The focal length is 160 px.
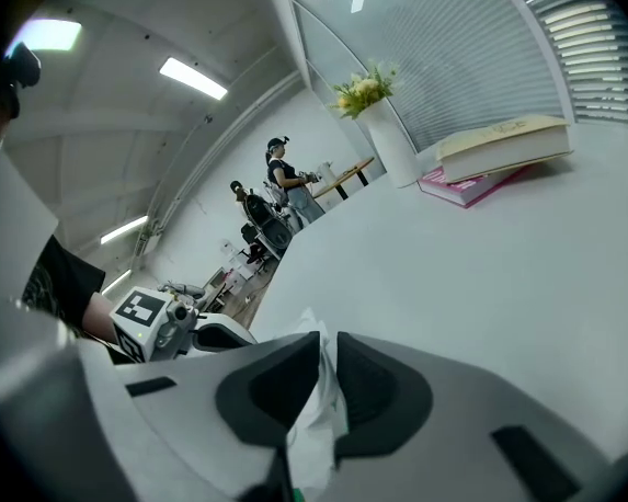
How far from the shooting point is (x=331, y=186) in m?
1.877

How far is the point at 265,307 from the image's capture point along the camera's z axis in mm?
398

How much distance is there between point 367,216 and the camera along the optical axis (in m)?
0.424

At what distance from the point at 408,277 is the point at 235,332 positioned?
0.777 feet

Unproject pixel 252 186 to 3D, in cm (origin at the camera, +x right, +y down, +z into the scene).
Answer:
(-145.9, -150.4, 368.8)

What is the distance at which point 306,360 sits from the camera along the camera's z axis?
0.092 metres

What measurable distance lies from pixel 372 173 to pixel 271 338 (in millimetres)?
3247

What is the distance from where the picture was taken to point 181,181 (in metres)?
3.388

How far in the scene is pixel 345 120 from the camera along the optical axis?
7.259 feet

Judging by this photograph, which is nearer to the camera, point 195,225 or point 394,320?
point 394,320

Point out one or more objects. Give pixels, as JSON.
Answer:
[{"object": "pack", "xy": [317, 404]}]

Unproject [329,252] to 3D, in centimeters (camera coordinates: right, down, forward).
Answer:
(3.7, 0.4, 40.3)

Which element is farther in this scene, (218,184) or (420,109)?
(218,184)

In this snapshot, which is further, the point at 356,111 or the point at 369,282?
the point at 356,111

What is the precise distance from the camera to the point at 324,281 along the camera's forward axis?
1.030ft

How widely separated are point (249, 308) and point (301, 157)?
3.180m

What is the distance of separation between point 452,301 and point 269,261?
4293mm

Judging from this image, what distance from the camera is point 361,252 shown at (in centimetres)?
30.7
